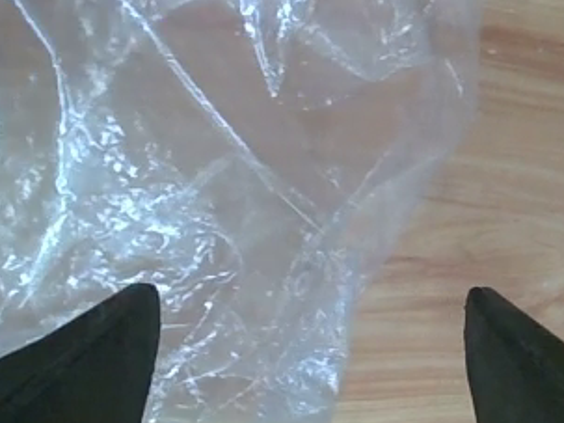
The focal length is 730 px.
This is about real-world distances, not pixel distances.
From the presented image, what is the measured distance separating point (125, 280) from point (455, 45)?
0.155 metres

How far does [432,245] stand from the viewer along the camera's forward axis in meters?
0.288

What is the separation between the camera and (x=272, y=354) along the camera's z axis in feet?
0.949

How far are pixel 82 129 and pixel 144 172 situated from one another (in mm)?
26

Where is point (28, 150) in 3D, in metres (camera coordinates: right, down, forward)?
(-0.091, -0.022, 0.269)

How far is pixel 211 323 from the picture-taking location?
0.935 feet

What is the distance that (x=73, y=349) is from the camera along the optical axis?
0.358 ft

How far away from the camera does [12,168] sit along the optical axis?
26.9 cm

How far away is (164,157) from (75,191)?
0.035 metres

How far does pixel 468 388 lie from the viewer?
11.78 inches

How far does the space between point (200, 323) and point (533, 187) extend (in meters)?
0.144

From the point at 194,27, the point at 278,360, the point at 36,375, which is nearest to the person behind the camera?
the point at 36,375

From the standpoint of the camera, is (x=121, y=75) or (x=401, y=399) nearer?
(x=121, y=75)

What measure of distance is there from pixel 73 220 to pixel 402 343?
0.137m

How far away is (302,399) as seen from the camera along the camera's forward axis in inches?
11.55

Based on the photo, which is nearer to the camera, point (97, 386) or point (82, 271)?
point (97, 386)

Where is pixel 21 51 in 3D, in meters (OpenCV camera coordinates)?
(-0.092, -0.057, 0.263)

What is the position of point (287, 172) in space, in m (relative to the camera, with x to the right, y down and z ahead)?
(0.003, -0.015, 0.278)

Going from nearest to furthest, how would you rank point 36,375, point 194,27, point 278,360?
point 36,375 → point 194,27 → point 278,360

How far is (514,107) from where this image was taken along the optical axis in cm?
28.2

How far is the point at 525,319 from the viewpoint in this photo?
12.2 centimetres

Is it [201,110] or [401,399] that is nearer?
[201,110]

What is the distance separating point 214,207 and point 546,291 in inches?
5.56
